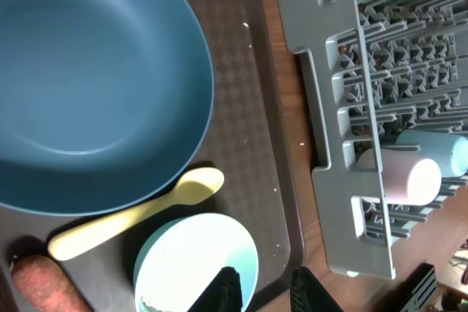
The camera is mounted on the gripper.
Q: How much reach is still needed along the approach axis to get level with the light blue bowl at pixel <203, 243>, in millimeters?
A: 179
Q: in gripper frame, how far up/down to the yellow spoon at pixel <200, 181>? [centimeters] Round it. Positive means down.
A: +7
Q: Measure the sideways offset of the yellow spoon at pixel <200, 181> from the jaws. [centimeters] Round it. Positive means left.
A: +6
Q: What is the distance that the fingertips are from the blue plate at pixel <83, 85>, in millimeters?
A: 236
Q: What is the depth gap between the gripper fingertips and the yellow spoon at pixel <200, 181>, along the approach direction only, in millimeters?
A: 202
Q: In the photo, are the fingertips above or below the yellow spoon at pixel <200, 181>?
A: Below
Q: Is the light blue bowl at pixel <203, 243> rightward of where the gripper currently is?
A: No
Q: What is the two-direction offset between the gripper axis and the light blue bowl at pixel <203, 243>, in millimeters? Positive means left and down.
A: +58, +130
